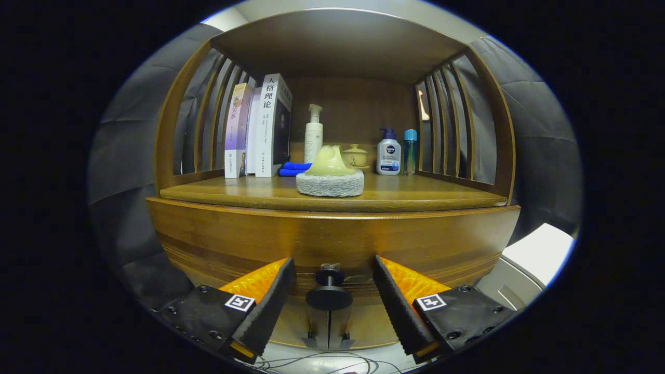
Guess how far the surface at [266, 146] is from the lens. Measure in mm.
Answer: 296 millimeters
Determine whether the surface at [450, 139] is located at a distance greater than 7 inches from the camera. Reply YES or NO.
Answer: YES
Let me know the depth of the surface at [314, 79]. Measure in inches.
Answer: 16.8 inches
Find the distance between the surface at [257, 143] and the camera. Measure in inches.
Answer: 11.5 inches
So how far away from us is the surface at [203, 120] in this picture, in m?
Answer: 0.224 meters
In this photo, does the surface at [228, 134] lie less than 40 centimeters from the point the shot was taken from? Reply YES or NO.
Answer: YES
